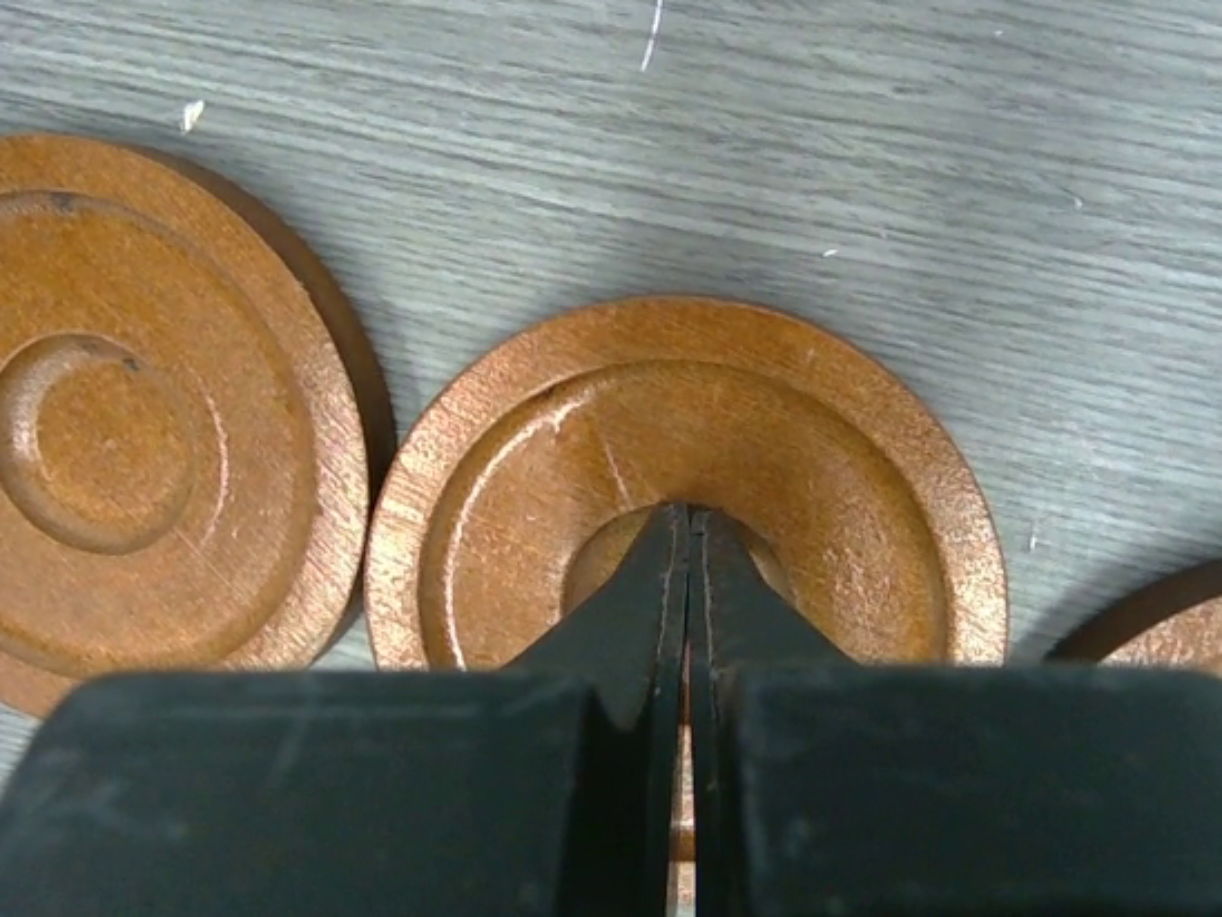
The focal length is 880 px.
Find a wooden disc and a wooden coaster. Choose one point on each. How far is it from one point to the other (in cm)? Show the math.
Wooden disc: pixel (627, 407), depth ≈ 14.5 cm
Wooden coaster: pixel (195, 411), depth ≈ 15.2 cm
Gap in the image plane ≈ 7.6 cm
Depth gap = 15.2 − 14.5 = 0.7 cm
Distance = √(gap in the image plane² + depth gap²) = √(7.6² + 0.7²) = 7.6 cm
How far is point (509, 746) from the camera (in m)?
0.034
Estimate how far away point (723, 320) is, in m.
0.137
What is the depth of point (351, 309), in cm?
15.2
